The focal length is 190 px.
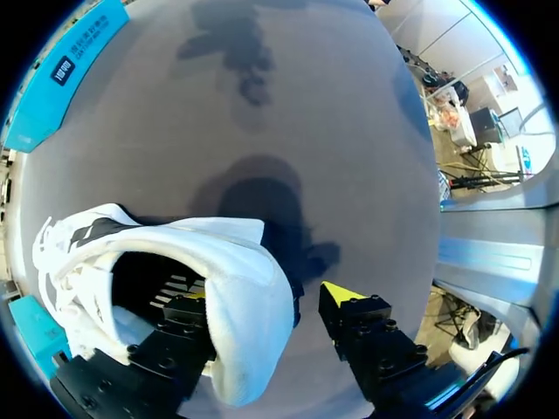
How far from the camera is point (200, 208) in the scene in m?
0.15

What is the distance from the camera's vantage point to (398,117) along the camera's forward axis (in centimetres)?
17.7

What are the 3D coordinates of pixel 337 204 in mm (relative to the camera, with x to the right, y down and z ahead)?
(55, -8, 164)

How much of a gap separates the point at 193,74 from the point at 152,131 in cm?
8.1

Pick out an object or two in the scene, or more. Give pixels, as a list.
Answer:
- white shoe (236, 271)

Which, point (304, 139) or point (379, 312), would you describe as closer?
point (379, 312)

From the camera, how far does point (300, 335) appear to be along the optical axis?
158mm

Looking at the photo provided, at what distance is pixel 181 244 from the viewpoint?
0.228 feet

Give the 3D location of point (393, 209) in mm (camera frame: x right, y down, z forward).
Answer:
(124, -4, 172)

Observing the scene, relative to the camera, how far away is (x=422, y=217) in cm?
17.7

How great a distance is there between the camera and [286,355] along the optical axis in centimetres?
15.6

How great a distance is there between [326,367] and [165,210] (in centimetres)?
25.0

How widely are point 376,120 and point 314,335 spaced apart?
24.8 centimetres

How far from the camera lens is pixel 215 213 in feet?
0.50

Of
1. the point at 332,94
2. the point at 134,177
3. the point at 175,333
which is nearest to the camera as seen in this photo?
the point at 175,333

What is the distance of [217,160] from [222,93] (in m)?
0.07

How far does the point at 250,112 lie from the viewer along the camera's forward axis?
0.16m

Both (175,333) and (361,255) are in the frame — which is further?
(361,255)
